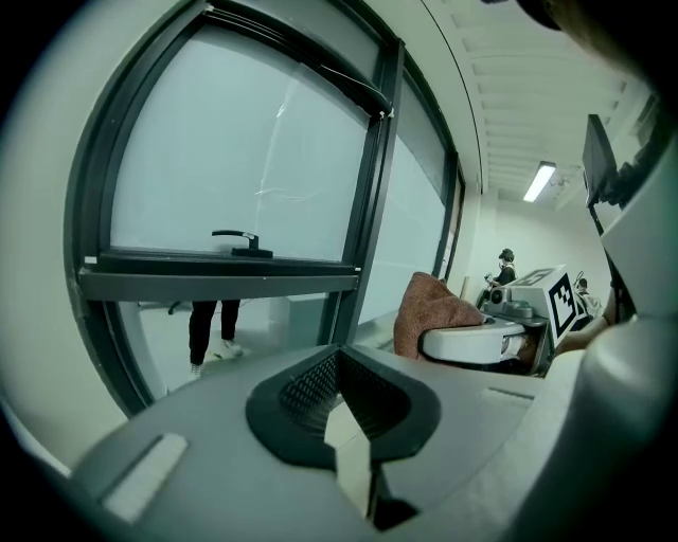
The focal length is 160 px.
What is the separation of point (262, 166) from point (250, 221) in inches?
6.87

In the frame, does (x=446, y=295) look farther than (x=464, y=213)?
No

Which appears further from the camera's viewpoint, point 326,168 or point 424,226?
point 424,226

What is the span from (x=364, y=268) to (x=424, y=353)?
604 millimetres

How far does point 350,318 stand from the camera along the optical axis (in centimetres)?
77.4

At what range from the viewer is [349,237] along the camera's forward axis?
0.717 meters

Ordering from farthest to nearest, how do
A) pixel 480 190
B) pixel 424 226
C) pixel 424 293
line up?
pixel 480 190, pixel 424 226, pixel 424 293

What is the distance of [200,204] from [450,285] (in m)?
3.496

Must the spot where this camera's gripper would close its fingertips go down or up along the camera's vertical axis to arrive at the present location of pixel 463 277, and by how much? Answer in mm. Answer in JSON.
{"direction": "down", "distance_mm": 123}

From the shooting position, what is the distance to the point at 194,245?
34.3 cm

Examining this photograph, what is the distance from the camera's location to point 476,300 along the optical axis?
2637 mm

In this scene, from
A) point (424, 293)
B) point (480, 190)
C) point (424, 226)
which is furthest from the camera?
point (480, 190)

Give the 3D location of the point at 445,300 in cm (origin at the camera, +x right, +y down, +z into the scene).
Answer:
(10.5, 3.1, 14.1)

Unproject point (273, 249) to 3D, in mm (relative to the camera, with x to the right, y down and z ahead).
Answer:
(-221, -65, 510)

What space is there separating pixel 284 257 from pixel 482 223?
11.867 feet

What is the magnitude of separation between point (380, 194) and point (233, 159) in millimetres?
583

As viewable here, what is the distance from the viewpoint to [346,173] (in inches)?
24.88

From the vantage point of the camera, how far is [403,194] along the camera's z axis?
0.987 meters

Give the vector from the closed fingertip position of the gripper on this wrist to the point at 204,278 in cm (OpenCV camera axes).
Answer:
(-34.3, -2.8, 21.9)

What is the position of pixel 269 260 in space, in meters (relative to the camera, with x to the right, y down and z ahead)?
(-0.206, -0.023, 0.445)

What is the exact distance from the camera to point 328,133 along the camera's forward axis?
1.707 feet

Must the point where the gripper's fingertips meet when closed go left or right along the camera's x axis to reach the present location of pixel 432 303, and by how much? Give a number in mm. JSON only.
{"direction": "right", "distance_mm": 83}

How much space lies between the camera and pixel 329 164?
56.6 centimetres

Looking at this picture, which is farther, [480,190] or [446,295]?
[480,190]

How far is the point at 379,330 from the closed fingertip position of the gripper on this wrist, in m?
1.336

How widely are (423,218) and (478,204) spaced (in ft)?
7.441

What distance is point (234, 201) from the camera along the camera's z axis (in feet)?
1.278
